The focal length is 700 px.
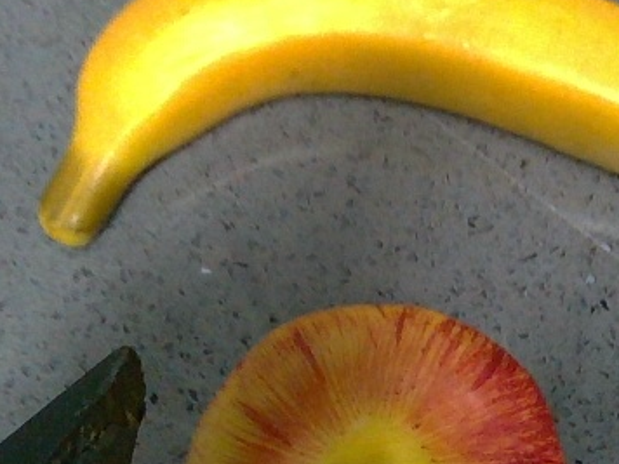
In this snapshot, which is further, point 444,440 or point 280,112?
point 280,112

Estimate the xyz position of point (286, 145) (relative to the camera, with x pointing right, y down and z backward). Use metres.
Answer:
(-0.006, -0.025, -0.200)

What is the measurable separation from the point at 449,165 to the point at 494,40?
40mm

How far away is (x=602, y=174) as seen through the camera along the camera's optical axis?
7.43 inches

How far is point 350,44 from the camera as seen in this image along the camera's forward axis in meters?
0.172

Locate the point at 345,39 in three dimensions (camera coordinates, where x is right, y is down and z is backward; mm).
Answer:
(9, -48, -171)

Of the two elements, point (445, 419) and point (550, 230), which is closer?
point (445, 419)

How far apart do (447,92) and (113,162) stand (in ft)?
0.286

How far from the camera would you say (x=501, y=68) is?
0.545 ft

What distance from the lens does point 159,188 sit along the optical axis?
7.77 inches

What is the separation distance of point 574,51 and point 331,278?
8.4 cm

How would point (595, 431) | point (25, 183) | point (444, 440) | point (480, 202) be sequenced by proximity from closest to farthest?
point (444, 440), point (595, 431), point (480, 202), point (25, 183)

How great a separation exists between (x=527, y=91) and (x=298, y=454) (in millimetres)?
108

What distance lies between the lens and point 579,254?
181 millimetres

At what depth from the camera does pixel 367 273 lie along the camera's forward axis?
0.184 m

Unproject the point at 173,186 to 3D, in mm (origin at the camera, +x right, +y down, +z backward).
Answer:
(-38, -13, -197)

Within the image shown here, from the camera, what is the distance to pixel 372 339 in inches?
4.40

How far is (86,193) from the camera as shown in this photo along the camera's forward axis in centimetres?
17.8

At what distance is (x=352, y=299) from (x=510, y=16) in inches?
3.20

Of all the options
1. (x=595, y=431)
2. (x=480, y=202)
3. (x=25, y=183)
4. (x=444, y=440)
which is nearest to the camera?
(x=444, y=440)

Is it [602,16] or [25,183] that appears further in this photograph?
[25,183]

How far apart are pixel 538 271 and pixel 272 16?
0.095 metres

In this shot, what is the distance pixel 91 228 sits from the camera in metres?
0.185
